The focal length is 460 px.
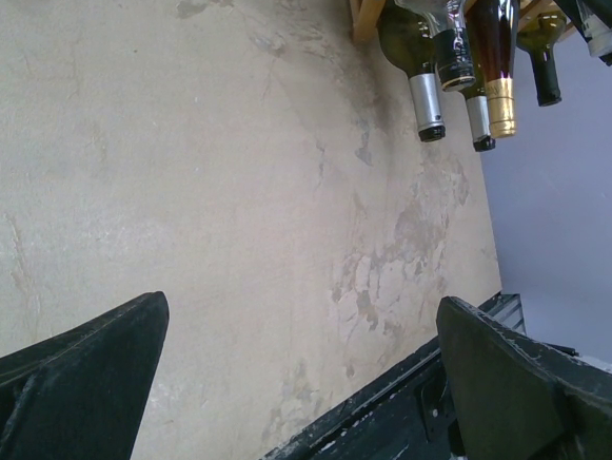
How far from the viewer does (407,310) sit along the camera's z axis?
1.834 feet

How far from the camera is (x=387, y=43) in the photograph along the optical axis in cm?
48.2

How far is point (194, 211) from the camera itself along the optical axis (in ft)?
1.166

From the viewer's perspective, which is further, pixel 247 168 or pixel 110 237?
pixel 247 168

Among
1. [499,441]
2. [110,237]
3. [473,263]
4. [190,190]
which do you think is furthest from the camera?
[473,263]

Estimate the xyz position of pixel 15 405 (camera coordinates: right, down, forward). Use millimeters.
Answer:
(-48, 29, 76)

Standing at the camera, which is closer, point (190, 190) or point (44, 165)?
point (44, 165)

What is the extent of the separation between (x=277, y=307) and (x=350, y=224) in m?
0.139

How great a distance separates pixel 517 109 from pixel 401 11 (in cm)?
42.9

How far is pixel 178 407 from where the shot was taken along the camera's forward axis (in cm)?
32.8

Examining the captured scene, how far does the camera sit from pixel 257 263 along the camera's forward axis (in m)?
0.396

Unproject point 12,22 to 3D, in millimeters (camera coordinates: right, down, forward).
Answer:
(-177, -125, 277)

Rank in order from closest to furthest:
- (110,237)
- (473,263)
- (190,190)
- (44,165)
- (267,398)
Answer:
(44,165)
(110,237)
(190,190)
(267,398)
(473,263)

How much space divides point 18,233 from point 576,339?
834mm

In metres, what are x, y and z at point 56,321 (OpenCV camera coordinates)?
(-0.150, 0.055, 0.277)

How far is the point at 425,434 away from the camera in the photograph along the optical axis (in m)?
0.545

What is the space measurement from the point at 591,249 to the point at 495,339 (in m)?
0.768

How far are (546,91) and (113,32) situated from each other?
0.535 metres

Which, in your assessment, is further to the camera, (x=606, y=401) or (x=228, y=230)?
(x=228, y=230)

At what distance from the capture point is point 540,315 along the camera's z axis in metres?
0.809

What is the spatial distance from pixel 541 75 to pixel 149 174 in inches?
20.99

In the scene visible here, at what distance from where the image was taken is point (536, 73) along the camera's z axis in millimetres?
603

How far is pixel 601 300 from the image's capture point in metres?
0.733
